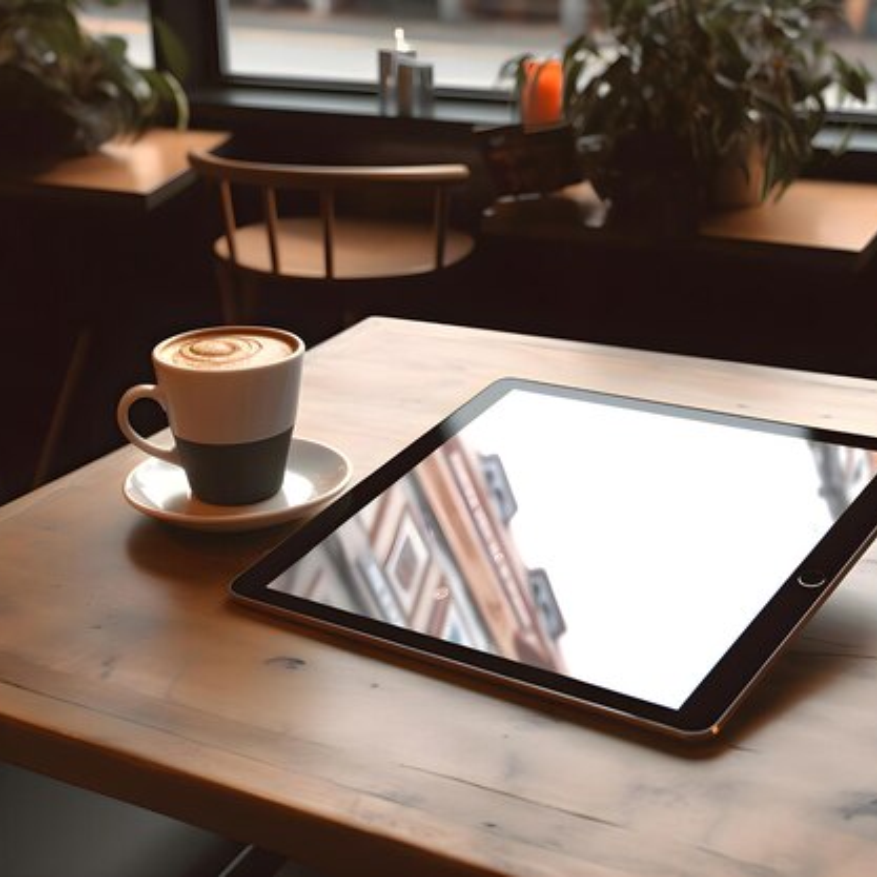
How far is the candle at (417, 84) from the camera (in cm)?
302.3
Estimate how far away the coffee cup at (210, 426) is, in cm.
96.9
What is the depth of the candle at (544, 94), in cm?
265.4
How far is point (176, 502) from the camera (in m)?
1.006
